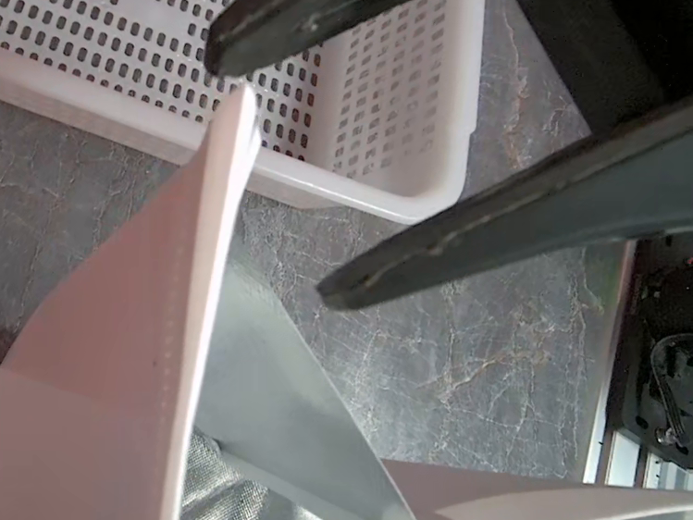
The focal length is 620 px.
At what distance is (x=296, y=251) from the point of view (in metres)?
0.425

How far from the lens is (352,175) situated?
0.418 m

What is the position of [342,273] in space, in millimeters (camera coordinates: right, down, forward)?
(-2, 2, 112)

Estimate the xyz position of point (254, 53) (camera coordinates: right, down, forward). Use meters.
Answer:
(-0.015, -0.031, 0.100)

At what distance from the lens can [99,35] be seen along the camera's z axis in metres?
0.383

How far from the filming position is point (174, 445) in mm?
75

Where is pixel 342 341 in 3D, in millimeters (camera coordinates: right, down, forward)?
(-7, 49, 427)

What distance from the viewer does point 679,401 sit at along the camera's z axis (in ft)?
1.761

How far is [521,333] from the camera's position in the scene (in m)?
0.504

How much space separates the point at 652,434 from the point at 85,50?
0.463m

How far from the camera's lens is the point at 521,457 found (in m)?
0.477

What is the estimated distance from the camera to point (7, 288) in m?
0.318

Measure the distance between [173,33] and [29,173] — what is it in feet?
0.455

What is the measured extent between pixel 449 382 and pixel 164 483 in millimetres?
400

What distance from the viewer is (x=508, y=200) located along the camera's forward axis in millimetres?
98
